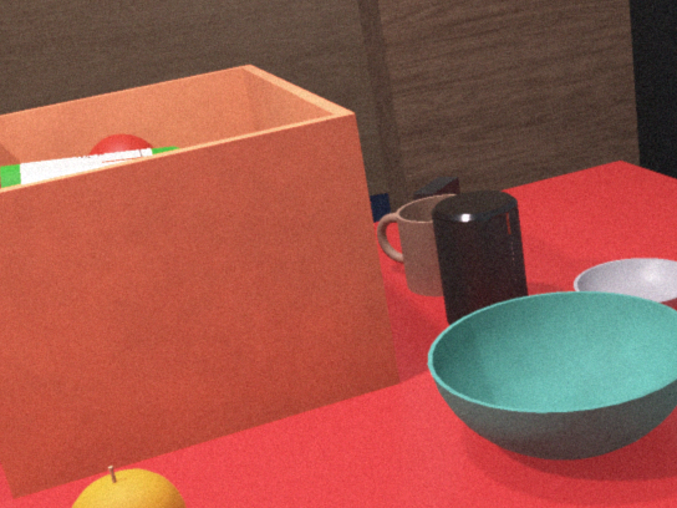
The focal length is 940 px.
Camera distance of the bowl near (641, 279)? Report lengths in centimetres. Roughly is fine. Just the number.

84

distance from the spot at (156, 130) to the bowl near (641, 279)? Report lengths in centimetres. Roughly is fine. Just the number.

53

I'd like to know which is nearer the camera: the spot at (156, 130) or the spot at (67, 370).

spot at (67, 370)

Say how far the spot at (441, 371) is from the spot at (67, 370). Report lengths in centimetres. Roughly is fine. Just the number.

26

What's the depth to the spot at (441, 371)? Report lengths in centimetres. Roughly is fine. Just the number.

65

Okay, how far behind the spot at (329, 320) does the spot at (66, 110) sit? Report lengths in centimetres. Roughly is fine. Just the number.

28

